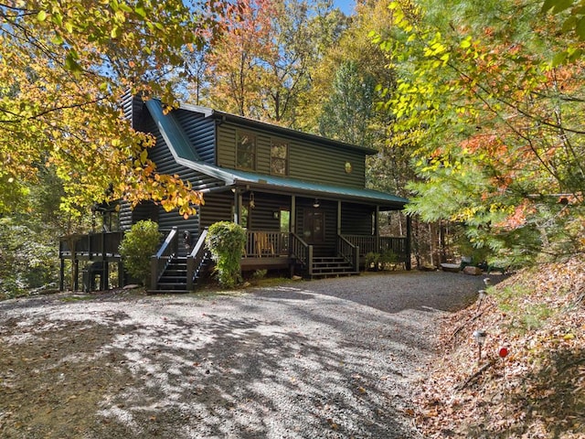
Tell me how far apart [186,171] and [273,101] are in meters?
16.7

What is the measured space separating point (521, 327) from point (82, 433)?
4738mm

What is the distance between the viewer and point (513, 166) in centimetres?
348

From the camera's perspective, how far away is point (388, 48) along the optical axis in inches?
163

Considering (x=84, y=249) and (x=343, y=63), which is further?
(x=343, y=63)

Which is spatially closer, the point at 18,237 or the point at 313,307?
the point at 313,307

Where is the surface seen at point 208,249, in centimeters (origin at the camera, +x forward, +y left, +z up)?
(1120, 259, -92)

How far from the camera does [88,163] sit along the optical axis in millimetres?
5500

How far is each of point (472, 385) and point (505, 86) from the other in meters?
3.11

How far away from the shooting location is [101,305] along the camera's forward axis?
841cm

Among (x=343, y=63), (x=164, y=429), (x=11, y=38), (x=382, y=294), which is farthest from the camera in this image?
(x=343, y=63)

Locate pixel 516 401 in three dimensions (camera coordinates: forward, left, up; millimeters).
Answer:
(3287, -2040, -1650)

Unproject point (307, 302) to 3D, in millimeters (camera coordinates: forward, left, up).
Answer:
(8414, -351, -1925)

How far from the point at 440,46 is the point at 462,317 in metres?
5.47

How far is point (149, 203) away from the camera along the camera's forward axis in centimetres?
1628

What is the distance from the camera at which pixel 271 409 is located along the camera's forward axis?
358 cm

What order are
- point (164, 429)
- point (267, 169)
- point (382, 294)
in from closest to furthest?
1. point (164, 429)
2. point (382, 294)
3. point (267, 169)

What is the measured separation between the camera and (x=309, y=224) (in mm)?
16484

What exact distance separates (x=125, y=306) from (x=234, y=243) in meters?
3.37

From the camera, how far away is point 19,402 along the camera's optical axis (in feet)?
11.8

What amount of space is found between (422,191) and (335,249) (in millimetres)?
12732

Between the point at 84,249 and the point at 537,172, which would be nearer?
the point at 537,172

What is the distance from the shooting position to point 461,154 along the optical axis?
12.8 ft
